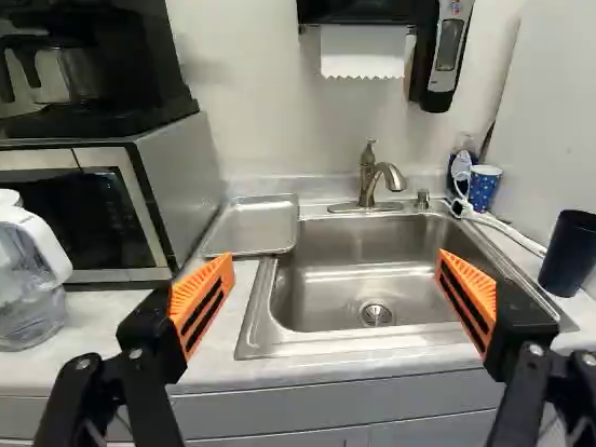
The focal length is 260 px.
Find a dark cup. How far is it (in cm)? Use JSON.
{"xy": [573, 256], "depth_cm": 49.1}
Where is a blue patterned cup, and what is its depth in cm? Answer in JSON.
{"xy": [485, 191], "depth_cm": 80.3}
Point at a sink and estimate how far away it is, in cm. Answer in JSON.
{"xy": [354, 334], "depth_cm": 46.8}
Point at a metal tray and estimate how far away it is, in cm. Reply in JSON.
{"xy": [256, 226], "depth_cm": 78.2}
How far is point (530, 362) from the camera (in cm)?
9.8
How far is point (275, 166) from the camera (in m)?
0.898
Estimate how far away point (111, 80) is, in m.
0.514
